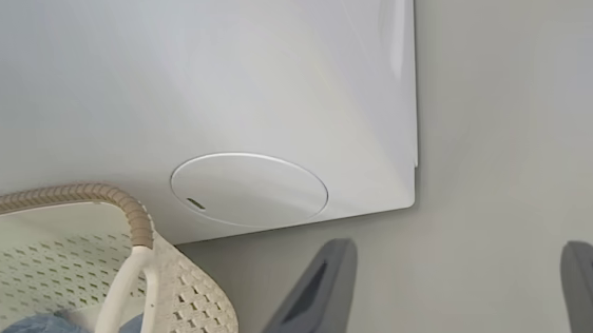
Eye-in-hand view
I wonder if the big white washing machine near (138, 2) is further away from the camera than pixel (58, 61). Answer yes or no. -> no
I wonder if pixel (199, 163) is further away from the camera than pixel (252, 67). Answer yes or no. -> yes
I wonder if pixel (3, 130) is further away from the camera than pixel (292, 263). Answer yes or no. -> no
